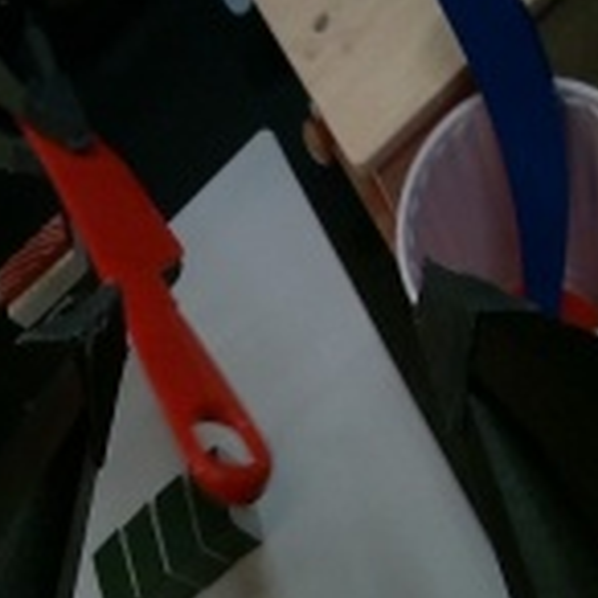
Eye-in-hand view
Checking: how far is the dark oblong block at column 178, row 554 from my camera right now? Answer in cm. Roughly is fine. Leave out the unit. 35
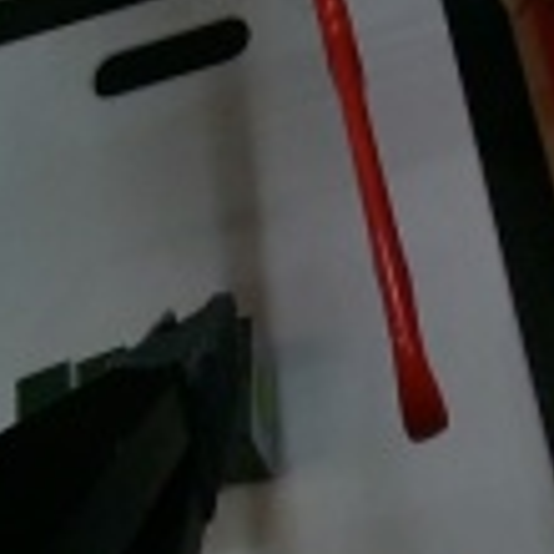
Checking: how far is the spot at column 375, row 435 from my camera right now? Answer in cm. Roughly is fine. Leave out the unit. 31
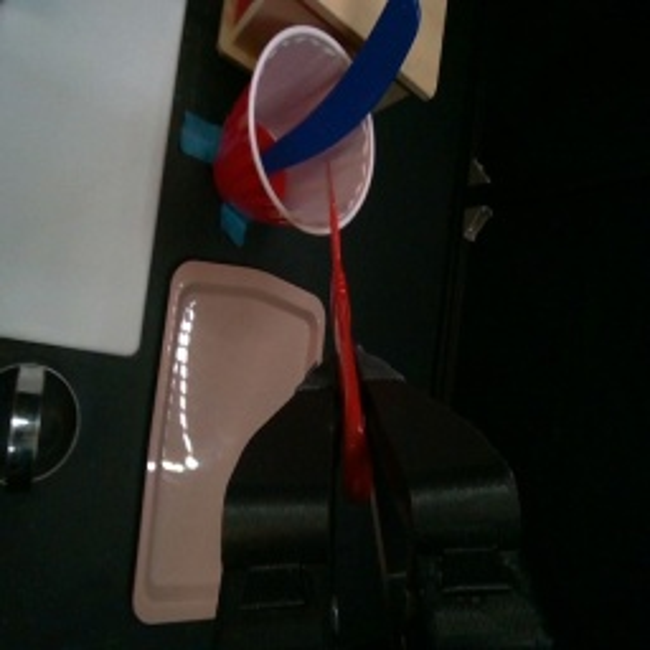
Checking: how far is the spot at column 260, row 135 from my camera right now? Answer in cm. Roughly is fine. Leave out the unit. 31
